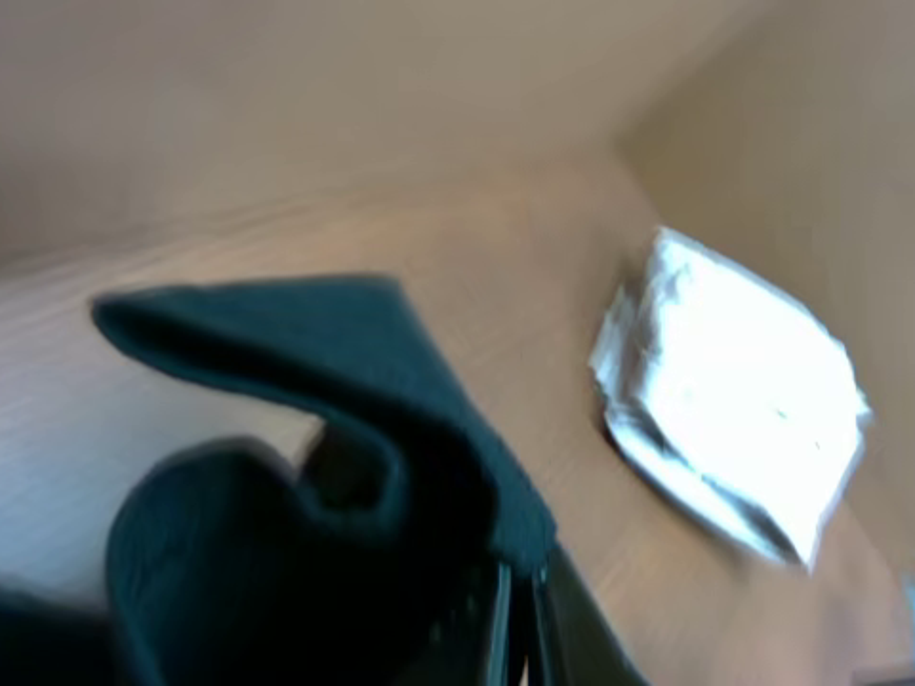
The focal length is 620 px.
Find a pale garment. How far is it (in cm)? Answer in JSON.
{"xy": [731, 389], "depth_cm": 60.0}
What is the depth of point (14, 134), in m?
0.227
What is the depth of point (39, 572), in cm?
27.6
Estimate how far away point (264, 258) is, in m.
0.427
